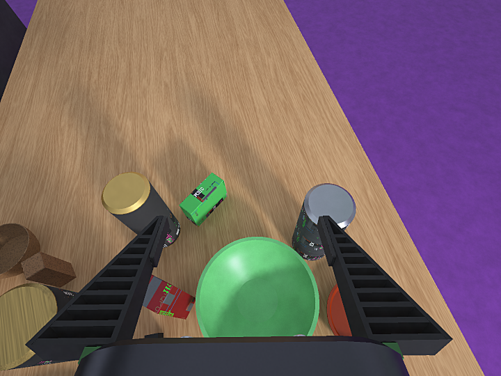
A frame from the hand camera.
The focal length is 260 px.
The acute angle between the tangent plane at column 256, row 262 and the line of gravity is 52°.
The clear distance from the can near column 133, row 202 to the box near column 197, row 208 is 1.4 centimetres.
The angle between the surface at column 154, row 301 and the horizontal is 0°.
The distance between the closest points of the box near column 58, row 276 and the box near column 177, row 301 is 13.9 centimetres.
